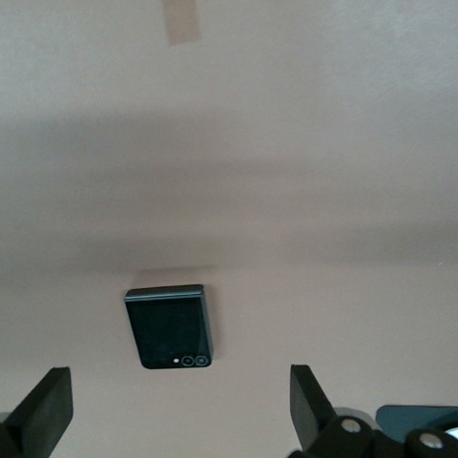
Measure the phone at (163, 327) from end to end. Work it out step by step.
True size ≈ 7.1 cm
Edge pixels: (133, 330), (208, 324)
Apparent size = √((208 − 133)² + (330 − 324)²) = 75 px
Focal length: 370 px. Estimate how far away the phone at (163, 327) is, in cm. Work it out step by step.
Depth = focal length × true size / apparent size = 370 × 7.1 / 75 = 35.0 cm
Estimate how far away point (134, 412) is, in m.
0.408
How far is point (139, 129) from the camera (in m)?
0.288
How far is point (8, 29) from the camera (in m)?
0.268
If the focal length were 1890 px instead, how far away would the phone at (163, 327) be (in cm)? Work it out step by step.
Depth = focal length × true size / apparent size = 1890 × 7.1 / 75 = 178.9 cm
